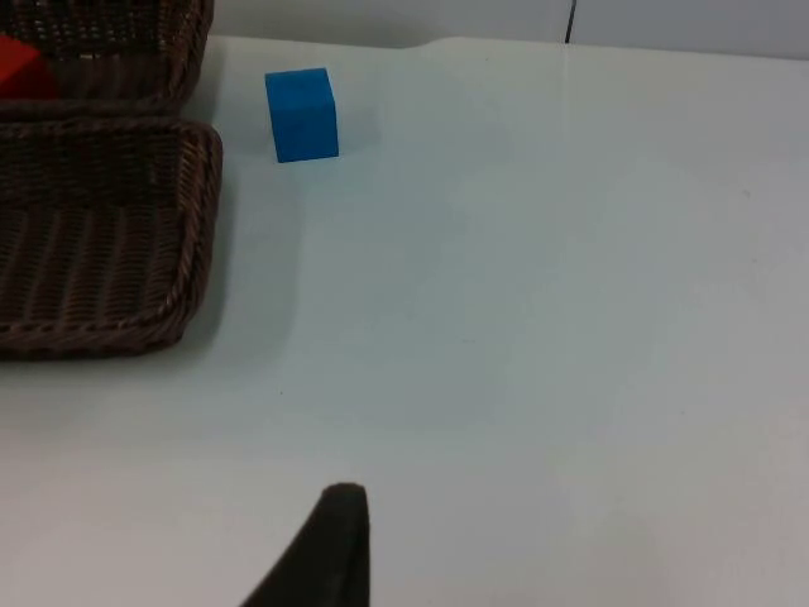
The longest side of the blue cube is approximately 0.07 m.
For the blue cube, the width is 0.05 m.
